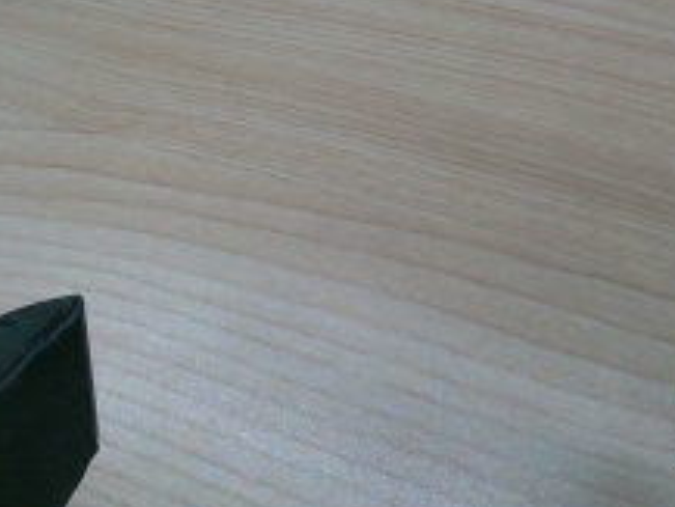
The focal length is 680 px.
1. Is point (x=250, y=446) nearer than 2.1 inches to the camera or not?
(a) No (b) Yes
(a)
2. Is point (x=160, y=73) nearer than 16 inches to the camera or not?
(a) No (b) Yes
(b)
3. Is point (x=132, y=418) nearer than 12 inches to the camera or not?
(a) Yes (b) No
(a)
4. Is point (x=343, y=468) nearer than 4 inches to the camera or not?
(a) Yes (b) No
(b)
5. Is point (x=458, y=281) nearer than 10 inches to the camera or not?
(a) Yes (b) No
(a)
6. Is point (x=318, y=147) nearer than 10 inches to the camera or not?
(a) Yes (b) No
(a)
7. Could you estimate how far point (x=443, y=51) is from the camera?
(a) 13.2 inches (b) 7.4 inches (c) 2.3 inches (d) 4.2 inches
(b)
